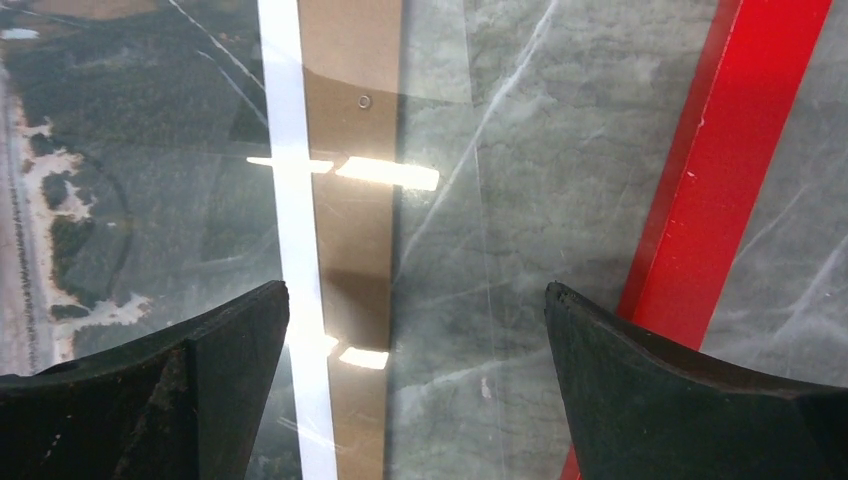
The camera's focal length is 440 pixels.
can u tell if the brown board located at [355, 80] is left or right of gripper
Hmm, left.
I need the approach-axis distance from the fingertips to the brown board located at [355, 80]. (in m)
Roughly 0.059 meters.
